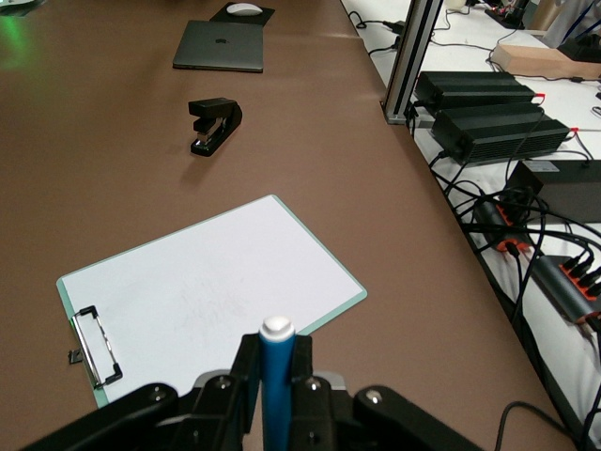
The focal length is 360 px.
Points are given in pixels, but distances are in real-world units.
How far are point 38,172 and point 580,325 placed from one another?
0.80 m

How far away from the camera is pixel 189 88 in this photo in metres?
0.79

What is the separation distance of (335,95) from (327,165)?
0.28 metres

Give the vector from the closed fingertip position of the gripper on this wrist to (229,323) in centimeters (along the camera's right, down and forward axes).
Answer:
(-7.2, 4.9, 24.7)

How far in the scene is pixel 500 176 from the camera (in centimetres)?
68.3

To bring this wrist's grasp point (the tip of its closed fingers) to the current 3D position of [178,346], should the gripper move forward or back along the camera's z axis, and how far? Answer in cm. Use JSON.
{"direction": "forward", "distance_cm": 22.2}

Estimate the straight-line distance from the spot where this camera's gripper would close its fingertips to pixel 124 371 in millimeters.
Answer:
273

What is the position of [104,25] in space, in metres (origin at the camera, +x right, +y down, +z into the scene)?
(-0.546, -0.555, 0.991)

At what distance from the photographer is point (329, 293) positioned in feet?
1.49

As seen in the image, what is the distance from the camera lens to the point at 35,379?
1.151 feet

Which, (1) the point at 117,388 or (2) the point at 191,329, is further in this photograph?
(2) the point at 191,329

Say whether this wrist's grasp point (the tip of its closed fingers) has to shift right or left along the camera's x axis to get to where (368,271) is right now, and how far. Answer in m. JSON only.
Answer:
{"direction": "right", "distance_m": 0.099}

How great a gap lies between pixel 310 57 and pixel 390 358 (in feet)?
2.73

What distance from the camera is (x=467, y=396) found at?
0.38m

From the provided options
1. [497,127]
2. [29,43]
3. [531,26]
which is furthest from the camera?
[531,26]

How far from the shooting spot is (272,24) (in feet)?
3.71

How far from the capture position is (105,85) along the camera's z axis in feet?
2.49

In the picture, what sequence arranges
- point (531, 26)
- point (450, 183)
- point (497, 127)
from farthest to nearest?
point (531, 26) → point (497, 127) → point (450, 183)

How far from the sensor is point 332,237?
1.714 feet

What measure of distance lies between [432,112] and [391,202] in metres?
0.34

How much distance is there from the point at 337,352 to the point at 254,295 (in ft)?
0.39

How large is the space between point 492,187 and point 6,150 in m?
0.83

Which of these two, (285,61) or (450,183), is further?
(285,61)

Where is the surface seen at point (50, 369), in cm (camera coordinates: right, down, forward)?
(-25.1, 14.2, 35.8)

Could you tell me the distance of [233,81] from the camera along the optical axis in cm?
83.3

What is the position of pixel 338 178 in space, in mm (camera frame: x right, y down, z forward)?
(61, -82, 619)

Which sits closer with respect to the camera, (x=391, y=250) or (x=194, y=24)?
(x=391, y=250)
